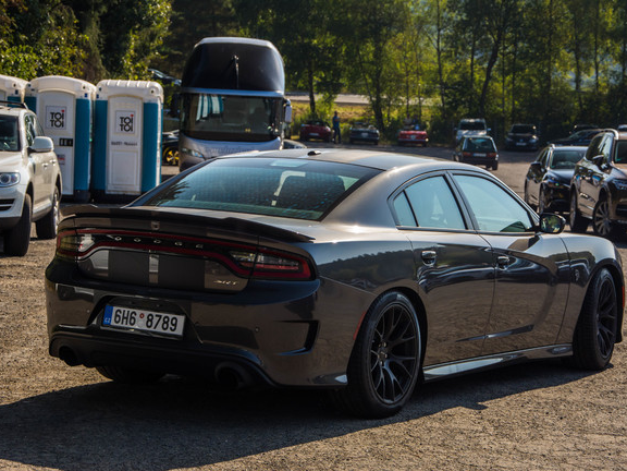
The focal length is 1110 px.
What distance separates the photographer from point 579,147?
82.6 ft

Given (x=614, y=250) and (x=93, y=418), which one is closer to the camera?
(x=93, y=418)

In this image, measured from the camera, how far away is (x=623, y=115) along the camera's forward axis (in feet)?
251

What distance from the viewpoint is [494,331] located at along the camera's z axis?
682 centimetres

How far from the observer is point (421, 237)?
20.2ft

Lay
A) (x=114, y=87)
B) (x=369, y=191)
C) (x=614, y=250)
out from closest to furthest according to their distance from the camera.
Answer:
(x=369, y=191), (x=614, y=250), (x=114, y=87)

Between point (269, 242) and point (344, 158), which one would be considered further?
point (344, 158)

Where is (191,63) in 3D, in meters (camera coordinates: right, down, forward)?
(-2.73, -3.82, 24.79)

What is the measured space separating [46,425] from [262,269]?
128 centimetres

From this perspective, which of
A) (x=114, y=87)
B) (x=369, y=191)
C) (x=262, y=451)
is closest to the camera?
(x=262, y=451)

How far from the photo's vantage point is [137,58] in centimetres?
4445

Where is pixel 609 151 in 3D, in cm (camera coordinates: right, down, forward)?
(527, -150, 1991)

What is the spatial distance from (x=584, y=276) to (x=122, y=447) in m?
3.94

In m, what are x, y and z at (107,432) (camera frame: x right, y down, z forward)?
(-0.97, 0.92, 5.21)

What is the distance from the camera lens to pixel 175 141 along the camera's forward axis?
3834 cm

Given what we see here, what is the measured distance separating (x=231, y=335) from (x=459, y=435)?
4.20ft

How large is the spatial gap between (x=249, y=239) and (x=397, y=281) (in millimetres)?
945

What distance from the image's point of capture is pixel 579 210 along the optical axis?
21.1 meters

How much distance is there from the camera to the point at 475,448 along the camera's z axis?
5.32m

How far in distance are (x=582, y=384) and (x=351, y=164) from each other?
2293mm

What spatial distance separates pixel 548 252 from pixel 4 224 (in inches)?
304

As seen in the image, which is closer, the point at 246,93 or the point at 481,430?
the point at 481,430

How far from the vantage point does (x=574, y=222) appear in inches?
848
